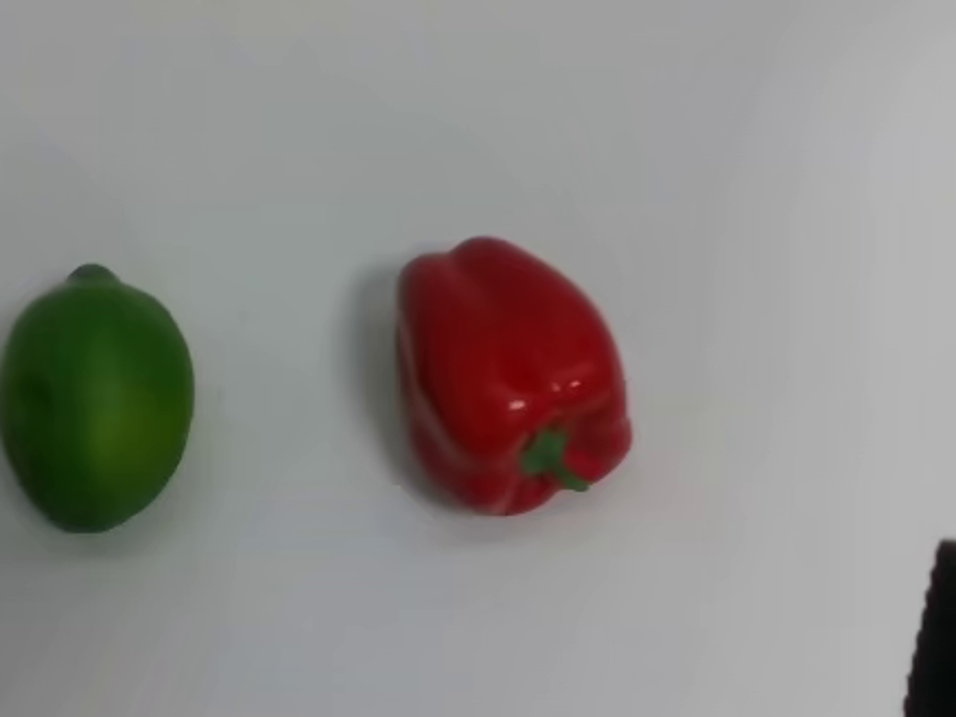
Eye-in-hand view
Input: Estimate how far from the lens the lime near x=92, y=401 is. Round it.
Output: Maybe 41 centimetres.
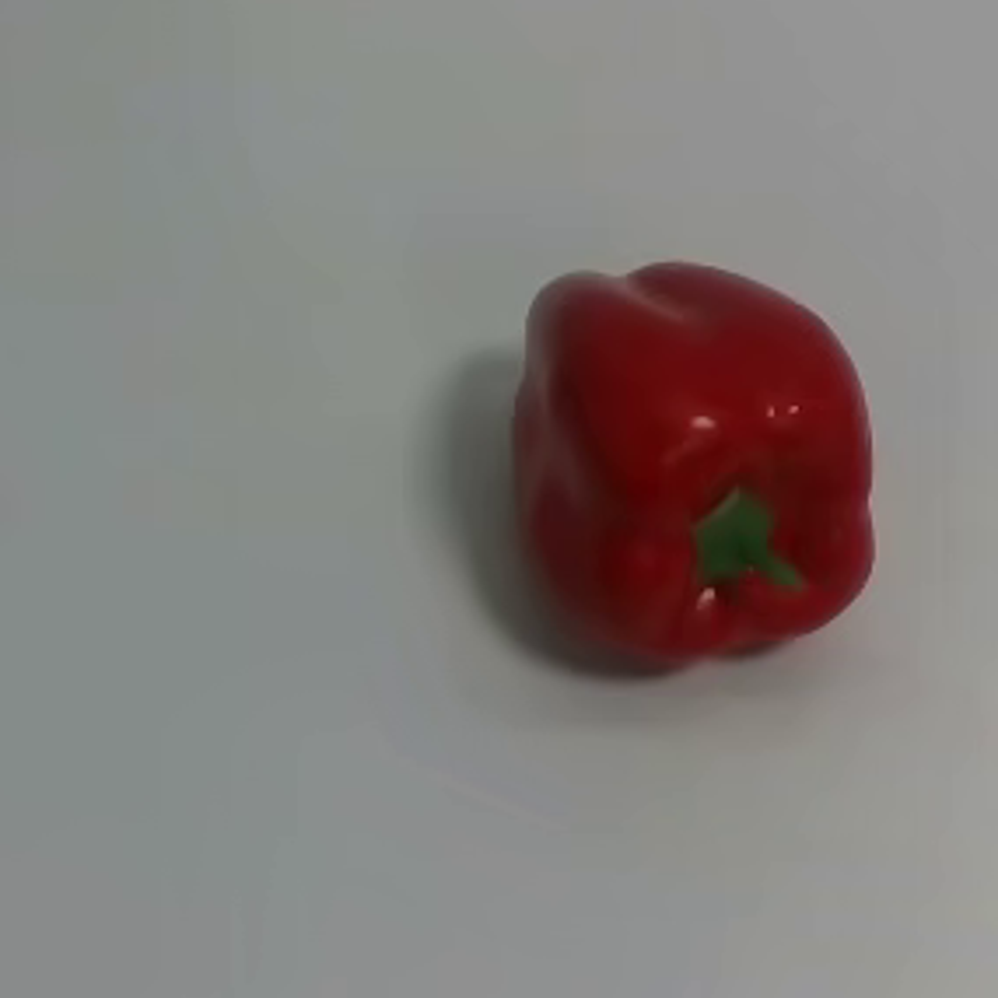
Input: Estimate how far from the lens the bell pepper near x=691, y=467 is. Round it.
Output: Maybe 42 centimetres.
